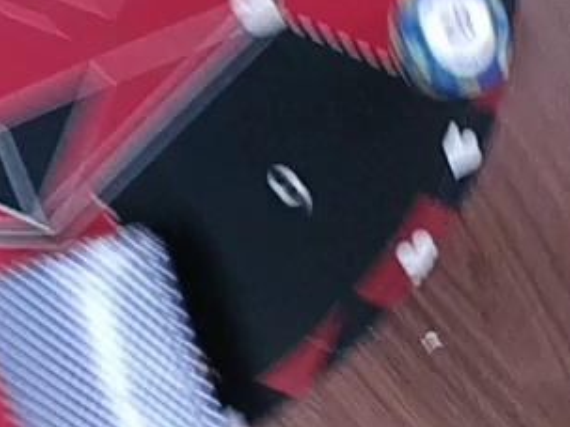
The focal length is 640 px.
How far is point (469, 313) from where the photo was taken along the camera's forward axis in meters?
0.239

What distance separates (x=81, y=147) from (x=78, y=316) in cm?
6.0

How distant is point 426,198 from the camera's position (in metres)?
0.231

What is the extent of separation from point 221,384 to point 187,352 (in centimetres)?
3.3

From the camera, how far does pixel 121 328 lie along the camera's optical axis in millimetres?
189

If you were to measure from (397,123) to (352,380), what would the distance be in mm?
95

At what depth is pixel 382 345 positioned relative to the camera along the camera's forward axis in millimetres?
234

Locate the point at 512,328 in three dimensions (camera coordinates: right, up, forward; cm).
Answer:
(9.1, -4.6, 24.3)

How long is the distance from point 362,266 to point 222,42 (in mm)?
93

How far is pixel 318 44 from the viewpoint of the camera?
0.731 ft

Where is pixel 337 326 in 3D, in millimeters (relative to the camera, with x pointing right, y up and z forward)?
(19, -40, 228)

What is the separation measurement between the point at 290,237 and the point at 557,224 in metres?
0.110

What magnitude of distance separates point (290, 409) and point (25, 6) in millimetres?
175

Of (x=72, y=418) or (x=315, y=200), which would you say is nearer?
(x=72, y=418)

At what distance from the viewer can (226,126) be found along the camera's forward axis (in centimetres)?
21.9

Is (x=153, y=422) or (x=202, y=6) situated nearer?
(x=153, y=422)

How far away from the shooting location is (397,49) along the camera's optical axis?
8.44 inches

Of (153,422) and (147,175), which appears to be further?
(147,175)

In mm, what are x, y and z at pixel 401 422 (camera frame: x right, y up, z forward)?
(46, -80, 237)

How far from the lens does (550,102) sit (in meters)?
0.242

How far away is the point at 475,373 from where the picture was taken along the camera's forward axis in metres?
0.241
